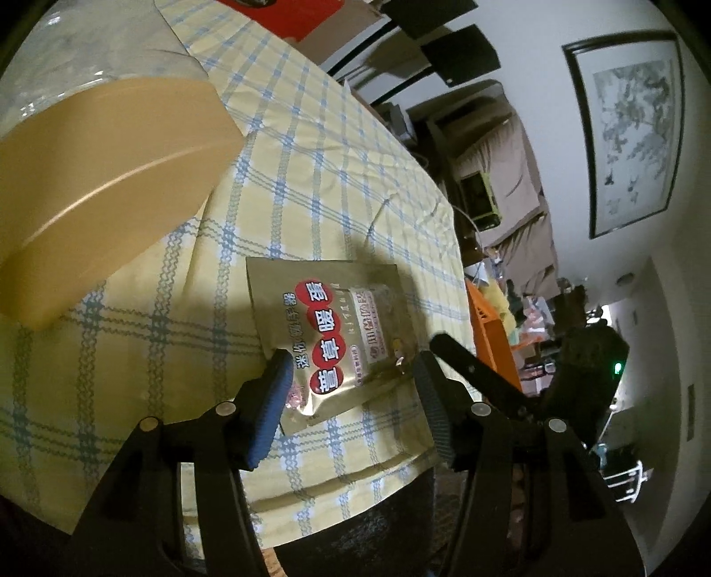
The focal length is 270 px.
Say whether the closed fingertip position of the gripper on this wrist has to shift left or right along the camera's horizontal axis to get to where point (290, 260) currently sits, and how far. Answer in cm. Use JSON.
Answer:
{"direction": "left", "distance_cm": 3.3}

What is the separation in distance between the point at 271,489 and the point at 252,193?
148 mm

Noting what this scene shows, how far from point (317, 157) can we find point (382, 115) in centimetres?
97.8

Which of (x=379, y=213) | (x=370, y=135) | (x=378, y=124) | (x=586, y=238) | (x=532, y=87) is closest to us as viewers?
(x=379, y=213)

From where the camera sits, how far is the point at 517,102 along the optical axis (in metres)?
0.830

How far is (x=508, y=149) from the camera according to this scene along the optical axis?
2.661ft

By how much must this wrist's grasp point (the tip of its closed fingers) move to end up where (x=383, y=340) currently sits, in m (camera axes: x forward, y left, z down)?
(0.048, -0.020, 0.002)

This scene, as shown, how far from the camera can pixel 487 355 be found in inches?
14.52

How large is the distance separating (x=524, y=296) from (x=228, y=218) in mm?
1956

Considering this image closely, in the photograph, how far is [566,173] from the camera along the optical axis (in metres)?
1.107

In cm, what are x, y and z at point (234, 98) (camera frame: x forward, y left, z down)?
(14.1, 8.0, -12.7)

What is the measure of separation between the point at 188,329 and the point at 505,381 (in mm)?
182

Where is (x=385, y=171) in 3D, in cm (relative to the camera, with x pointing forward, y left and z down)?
(27.7, -3.5, -12.3)

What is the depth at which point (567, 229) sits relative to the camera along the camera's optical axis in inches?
60.48

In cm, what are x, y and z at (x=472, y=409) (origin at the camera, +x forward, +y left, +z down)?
(7.6, -3.9, 4.1)

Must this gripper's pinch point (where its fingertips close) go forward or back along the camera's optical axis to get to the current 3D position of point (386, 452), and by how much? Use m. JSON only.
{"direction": "forward", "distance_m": 0.021}

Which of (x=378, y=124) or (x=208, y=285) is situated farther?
(x=378, y=124)

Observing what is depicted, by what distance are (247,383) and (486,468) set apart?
8.1 cm

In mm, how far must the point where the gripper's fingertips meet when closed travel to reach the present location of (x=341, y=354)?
18

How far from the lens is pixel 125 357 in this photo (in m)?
0.070

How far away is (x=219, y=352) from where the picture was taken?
0.101 metres

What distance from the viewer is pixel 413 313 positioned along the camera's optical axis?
23.5cm

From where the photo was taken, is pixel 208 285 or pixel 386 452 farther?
pixel 386 452

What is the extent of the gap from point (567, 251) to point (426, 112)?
181.2 cm

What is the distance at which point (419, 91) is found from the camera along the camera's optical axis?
88.0 cm

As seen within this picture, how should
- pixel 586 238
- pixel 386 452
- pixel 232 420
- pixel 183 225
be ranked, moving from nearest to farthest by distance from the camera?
1. pixel 232 420
2. pixel 183 225
3. pixel 386 452
4. pixel 586 238

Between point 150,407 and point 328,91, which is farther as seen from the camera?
point 328,91
